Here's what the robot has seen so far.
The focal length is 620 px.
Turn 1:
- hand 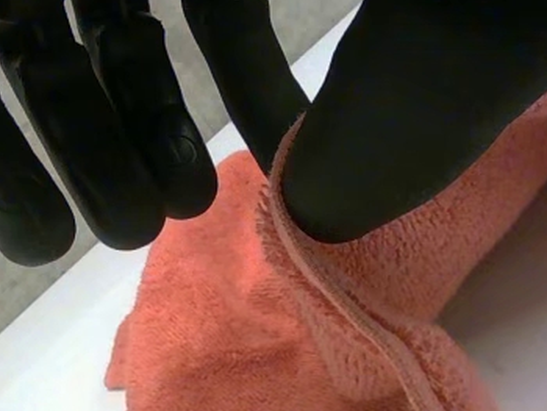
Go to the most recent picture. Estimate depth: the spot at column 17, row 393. Approx. 17.2 inches.
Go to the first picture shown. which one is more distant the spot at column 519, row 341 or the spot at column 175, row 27 The spot at column 175, row 27.
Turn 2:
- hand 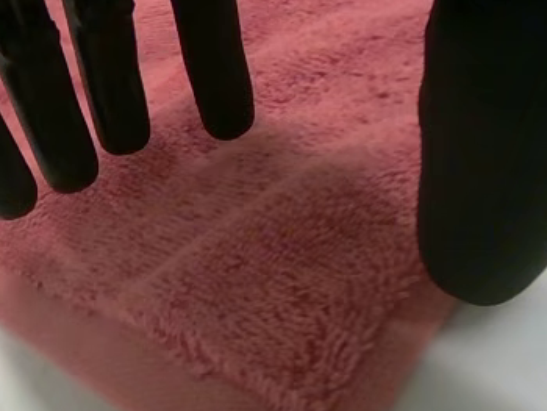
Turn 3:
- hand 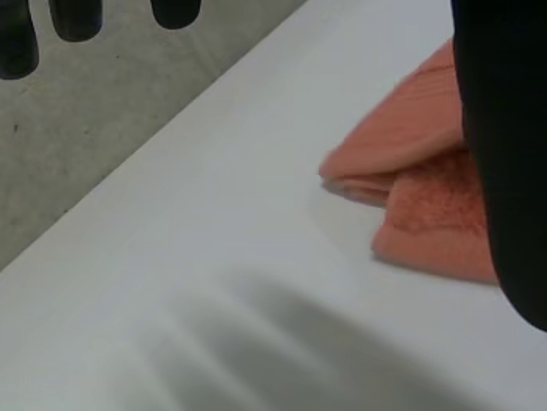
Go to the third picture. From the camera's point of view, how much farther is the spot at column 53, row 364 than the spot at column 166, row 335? Approx. 2.0 inches.
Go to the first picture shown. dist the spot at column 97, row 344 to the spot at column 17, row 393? Approx. 3.4 inches.
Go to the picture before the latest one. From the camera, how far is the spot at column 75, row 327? Approx. 5.5 inches.
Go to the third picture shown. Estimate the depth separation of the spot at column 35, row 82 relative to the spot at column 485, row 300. Approx. 16.1 inches.
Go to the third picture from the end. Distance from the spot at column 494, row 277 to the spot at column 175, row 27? Approx. 21.1 inches.
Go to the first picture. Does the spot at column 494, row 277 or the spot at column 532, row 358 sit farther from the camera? The spot at column 494, row 277.
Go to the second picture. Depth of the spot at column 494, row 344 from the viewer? Approx. 4.3 inches.
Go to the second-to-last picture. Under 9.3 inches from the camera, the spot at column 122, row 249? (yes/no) Yes.
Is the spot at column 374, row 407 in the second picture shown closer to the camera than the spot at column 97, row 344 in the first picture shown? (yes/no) Yes.
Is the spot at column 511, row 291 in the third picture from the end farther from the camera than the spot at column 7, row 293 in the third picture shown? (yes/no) No.
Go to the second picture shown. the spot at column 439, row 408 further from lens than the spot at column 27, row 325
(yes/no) No.
